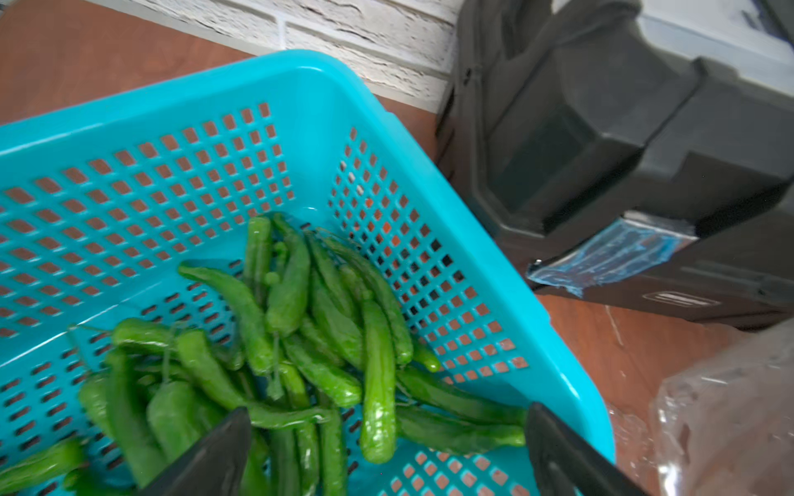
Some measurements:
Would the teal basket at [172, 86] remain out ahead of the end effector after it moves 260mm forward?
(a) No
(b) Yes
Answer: (a)
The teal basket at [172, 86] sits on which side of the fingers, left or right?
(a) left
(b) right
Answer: (a)
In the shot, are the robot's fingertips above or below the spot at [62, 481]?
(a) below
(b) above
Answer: (b)
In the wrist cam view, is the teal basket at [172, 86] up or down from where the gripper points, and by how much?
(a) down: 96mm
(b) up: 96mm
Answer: (b)
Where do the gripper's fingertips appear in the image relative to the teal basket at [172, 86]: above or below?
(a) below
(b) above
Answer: (a)
